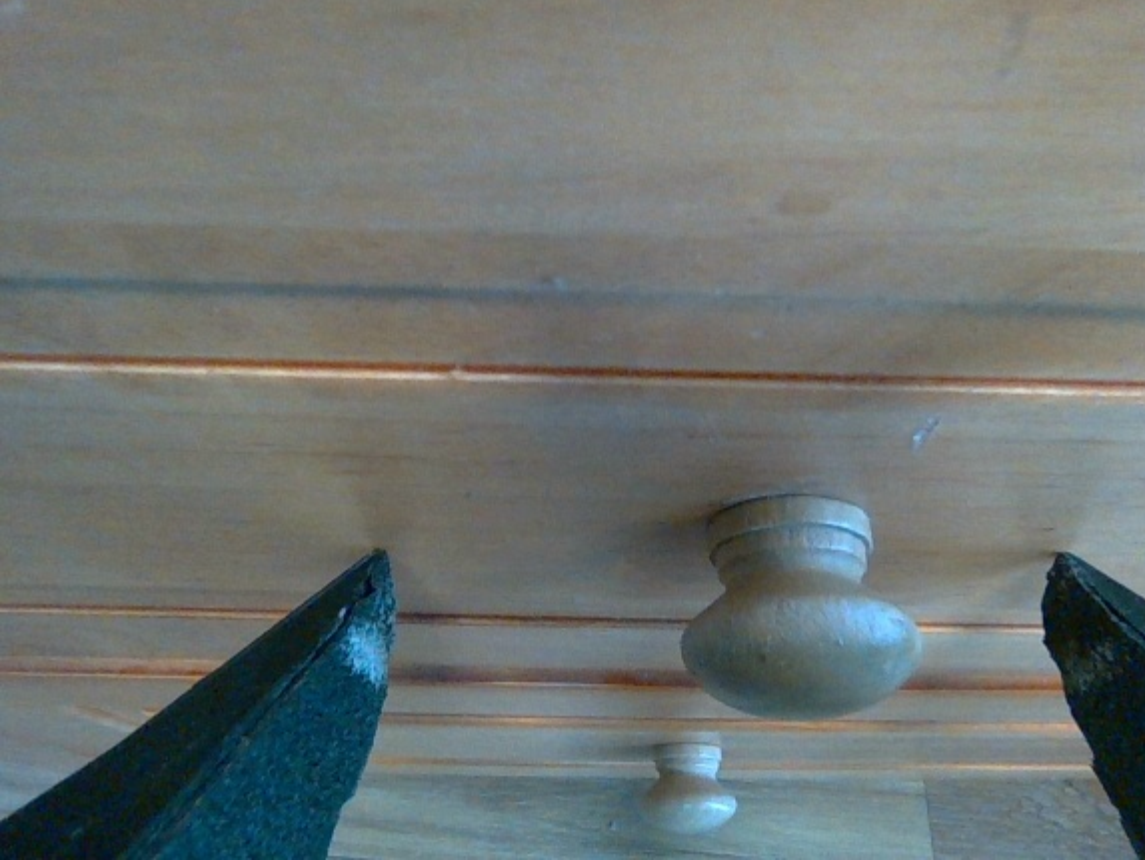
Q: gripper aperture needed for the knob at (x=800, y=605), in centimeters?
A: I'd estimate 1.9 cm.
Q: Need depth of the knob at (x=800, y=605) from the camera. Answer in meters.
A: The camera is 0.077 m from the knob at (x=800, y=605).
